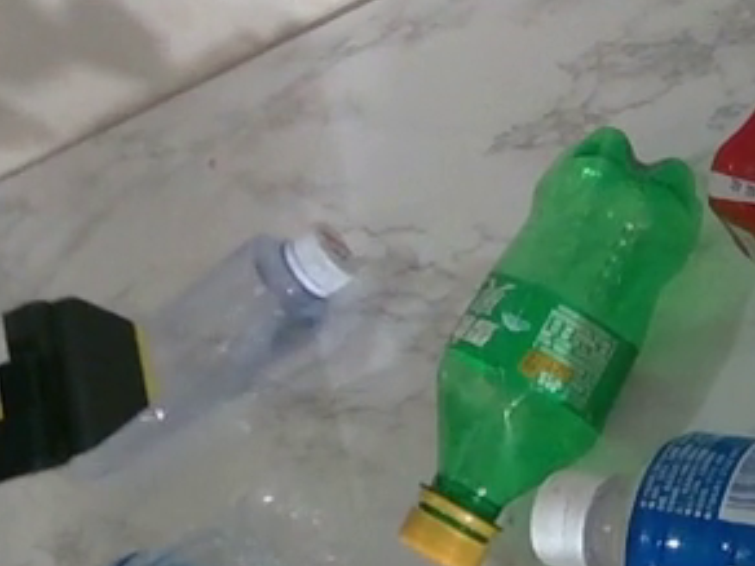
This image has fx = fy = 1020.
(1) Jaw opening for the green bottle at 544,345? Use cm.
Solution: 5.7 cm
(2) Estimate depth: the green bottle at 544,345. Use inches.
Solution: 13.2 in
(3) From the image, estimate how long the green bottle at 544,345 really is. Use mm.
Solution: 152 mm
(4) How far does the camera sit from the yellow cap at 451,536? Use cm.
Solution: 33.1 cm
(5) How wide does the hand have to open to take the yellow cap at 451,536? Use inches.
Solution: 1.1 in
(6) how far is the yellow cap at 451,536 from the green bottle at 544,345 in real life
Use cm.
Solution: 6.9 cm
